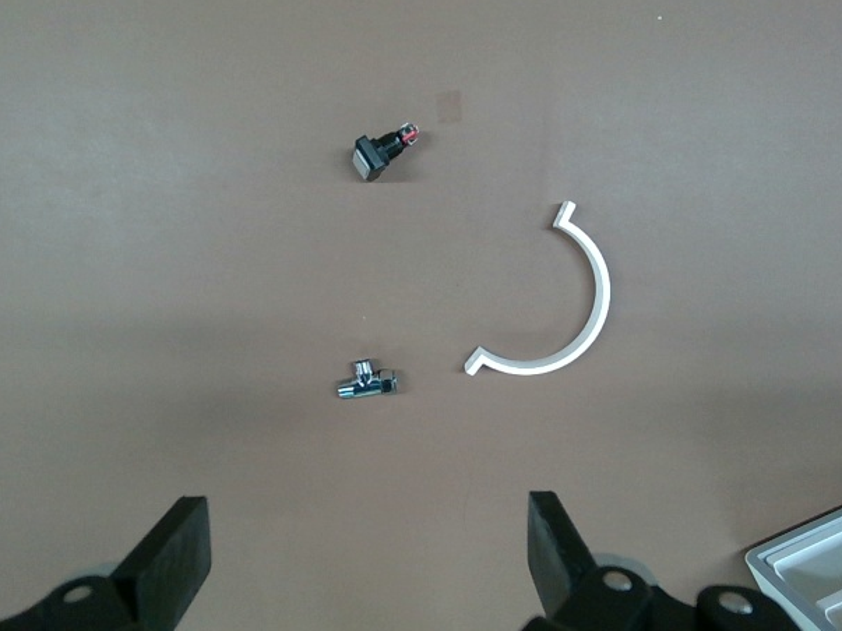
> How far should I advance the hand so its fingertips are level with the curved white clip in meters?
0.370 m
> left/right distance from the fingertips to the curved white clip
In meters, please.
0.178 m right
